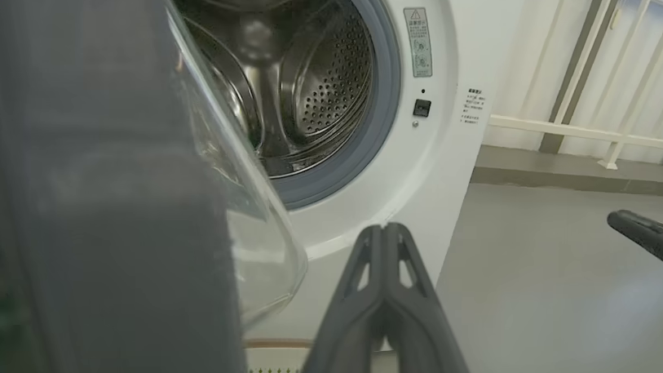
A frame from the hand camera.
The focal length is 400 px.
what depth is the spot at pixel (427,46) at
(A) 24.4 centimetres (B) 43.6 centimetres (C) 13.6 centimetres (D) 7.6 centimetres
(B) 43.6 centimetres
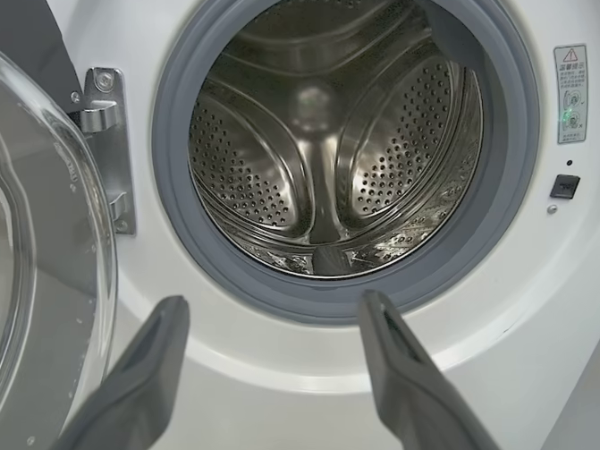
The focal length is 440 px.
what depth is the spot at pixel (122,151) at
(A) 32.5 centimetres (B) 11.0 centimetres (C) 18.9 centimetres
(A) 32.5 centimetres
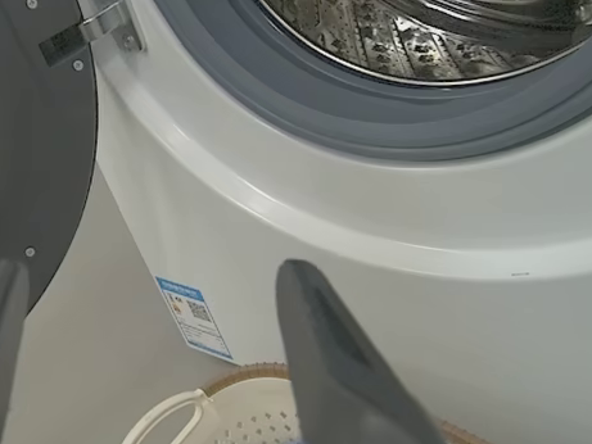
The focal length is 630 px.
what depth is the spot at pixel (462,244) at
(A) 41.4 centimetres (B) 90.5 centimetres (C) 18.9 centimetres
(A) 41.4 centimetres
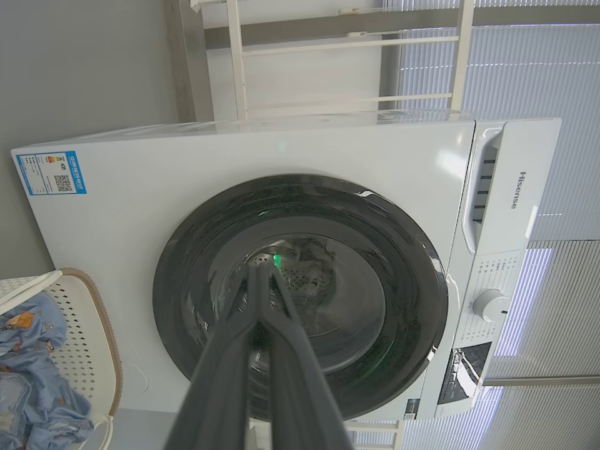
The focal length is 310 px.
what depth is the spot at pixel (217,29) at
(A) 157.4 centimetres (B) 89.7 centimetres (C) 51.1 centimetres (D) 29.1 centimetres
(B) 89.7 centimetres
